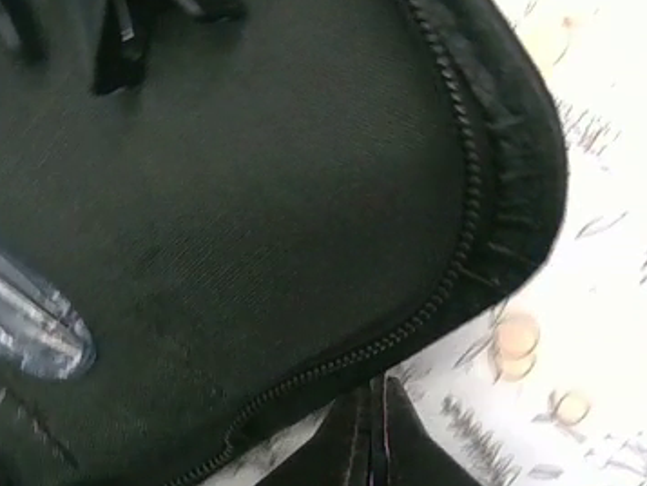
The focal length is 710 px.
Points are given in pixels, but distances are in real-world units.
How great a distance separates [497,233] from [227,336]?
58mm

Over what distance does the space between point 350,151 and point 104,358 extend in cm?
6.5

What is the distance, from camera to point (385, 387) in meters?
0.14

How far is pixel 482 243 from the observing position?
137mm

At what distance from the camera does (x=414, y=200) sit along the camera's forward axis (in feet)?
0.45

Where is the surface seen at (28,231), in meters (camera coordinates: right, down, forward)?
(-0.058, -0.002, 0.145)

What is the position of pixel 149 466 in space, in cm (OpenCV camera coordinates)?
(-3.7, 4.8, 15.0)

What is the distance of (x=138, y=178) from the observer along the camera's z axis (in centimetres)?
14.2

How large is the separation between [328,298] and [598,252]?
5.6 cm

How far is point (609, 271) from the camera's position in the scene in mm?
143

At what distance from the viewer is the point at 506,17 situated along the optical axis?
0.14 m

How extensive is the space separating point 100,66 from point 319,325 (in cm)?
6.4

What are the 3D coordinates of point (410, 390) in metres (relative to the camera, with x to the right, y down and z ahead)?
(0.018, 0.031, 0.148)

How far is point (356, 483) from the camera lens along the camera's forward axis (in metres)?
0.09

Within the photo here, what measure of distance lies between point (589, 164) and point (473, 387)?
2.03 inches

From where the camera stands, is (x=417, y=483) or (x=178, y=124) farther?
(x=178, y=124)

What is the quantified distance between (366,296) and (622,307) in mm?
54

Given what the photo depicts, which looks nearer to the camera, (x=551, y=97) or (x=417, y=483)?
(x=417, y=483)

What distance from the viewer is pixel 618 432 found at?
0.15 metres

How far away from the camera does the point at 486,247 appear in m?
0.14
